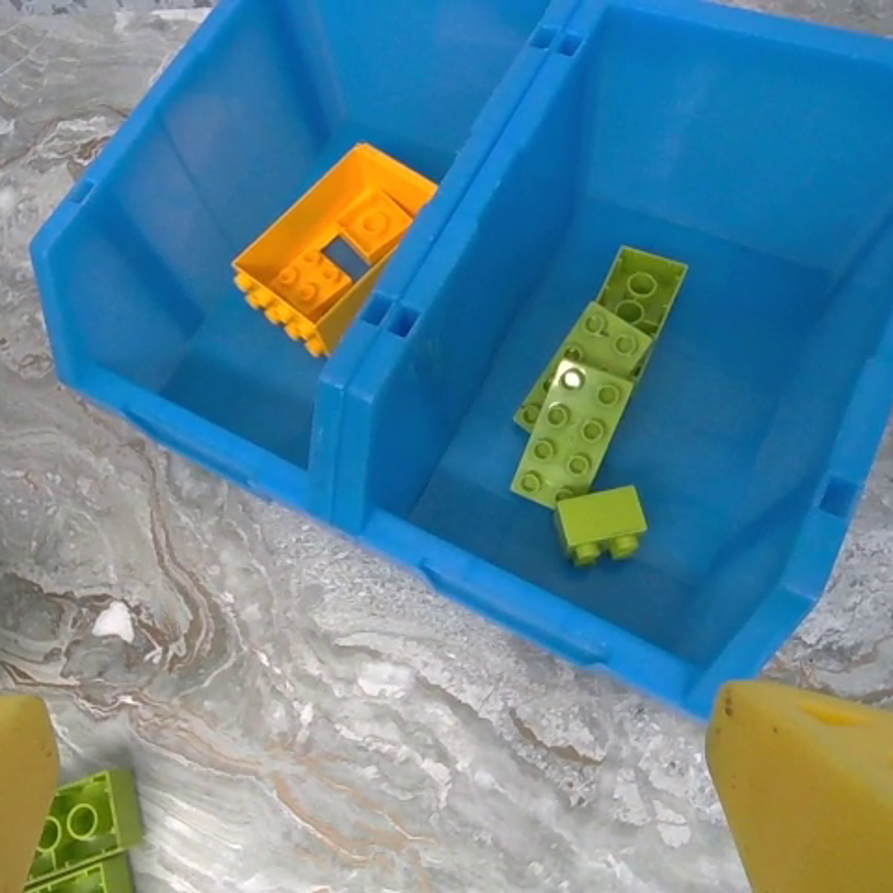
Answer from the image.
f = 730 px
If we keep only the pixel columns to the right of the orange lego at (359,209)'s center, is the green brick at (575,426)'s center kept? Yes
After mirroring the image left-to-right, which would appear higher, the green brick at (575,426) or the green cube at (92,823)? The green brick
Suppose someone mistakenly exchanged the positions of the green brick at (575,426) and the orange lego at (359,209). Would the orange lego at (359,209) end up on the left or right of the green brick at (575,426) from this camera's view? Right
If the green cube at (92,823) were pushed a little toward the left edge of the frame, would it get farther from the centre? Yes
